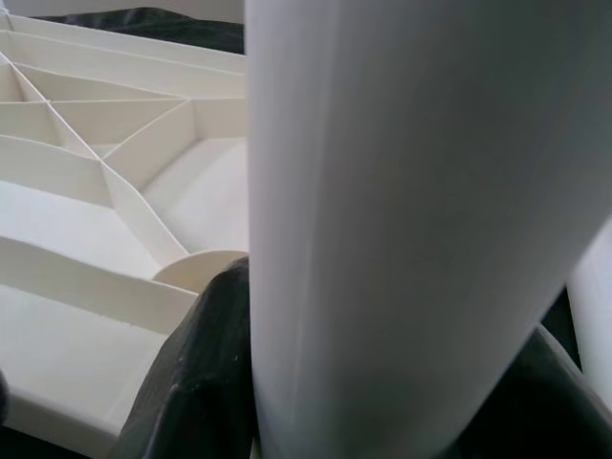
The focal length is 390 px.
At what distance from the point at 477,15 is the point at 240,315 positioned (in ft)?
0.166

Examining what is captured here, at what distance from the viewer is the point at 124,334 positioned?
0.138 meters

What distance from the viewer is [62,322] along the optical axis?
140mm

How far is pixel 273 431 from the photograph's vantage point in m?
0.061

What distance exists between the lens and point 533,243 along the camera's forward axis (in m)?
0.050

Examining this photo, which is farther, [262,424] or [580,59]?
[262,424]

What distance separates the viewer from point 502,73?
0.127ft

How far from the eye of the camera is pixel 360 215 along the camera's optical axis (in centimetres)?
4.7

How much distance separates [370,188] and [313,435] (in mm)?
38

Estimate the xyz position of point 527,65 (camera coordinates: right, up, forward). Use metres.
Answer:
(0.022, 0.016, 0.038)

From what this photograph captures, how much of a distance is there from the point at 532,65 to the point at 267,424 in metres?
0.060

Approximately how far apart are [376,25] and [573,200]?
0.032m

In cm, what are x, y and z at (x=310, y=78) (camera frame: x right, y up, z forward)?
(0.1, 1.6, 4.4)

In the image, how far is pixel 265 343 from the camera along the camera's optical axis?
5.7 centimetres

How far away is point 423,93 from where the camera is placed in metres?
0.040

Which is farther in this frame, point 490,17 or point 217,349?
point 217,349

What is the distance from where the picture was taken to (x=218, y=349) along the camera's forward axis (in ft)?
0.188

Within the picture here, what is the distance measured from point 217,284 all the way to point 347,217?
30 millimetres

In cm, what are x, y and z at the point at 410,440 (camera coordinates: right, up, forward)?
(1.6, -3.3, 5.8)

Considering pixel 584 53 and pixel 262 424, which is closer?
pixel 584 53
